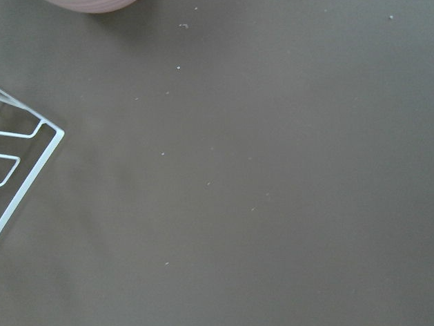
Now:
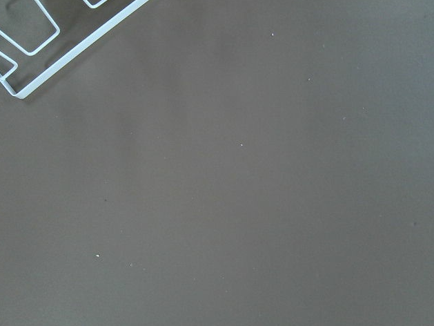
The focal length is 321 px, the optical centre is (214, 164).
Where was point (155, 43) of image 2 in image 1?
[64, 195]
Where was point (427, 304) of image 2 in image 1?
out of view
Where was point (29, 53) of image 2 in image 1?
out of view
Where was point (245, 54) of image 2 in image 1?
[144, 179]
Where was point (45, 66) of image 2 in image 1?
out of view
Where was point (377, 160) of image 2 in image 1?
[297, 240]
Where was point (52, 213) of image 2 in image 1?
out of view
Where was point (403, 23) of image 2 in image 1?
[281, 100]
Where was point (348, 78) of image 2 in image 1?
[244, 170]
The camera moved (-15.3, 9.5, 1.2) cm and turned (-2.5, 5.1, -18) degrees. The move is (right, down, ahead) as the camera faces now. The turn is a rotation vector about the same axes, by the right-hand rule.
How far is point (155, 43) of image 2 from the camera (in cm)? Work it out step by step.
Match in image 1: (64, 195)
Lens distortion: small
Corrected for the turn = (64, 195) rotated by (2.5, -5.1, 18) degrees = (28, 128)
Disparity in x = 28 - 155 = -127 px
Pixels from centre = 28 - 214 = -186 px
Depth = (focal length * move right - pixels from centre * move ahead) / disparity = (321 * (-15.3) - (-186) * 1.2) / (-127) = (-4911.3 - (-223.2)) / (-127) = -4688.1 / (-127) = 36.9 cm
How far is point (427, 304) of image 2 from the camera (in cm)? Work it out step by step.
Match in image 1: out of view, so can't triangulate
Estimated depth ≈ 36.1 cm
